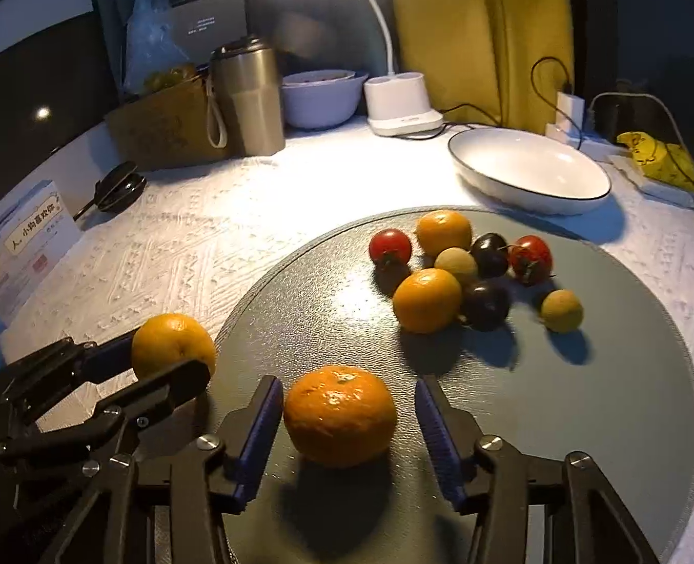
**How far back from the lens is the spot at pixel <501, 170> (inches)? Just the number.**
11.3

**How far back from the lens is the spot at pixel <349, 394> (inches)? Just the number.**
4.1

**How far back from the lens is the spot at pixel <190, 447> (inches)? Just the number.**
2.7

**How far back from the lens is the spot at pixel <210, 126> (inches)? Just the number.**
13.3

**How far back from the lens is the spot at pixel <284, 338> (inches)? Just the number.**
6.9

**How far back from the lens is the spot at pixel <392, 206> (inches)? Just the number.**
10.3

